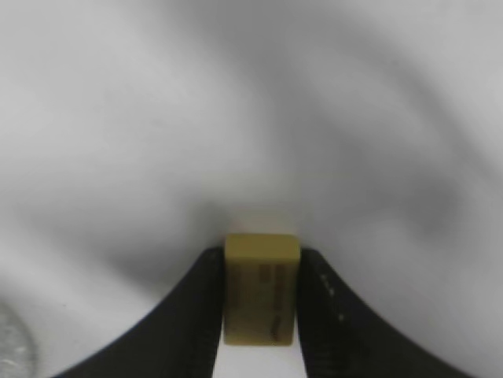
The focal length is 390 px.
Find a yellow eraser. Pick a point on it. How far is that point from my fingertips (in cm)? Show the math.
Where the fingertips would meet: pixel (260, 289), depth ≈ 12.0 cm
Yellow eraser: pixel (261, 261), depth ≈ 10.6 cm
Ahead = object depth − fingertip depth = 10.6 − 12.0 = -1.4 cm
Right of the fingertips ≈ 0.0 cm
Down from the fingertips ≈ -1.2 cm
Distance = √(ahead² + right² + down²) = √((-1.4)² + 0.0² + (-1.2)²) = 1.8 cm
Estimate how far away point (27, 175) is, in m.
0.111
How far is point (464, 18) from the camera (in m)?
0.097
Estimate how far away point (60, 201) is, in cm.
11.4
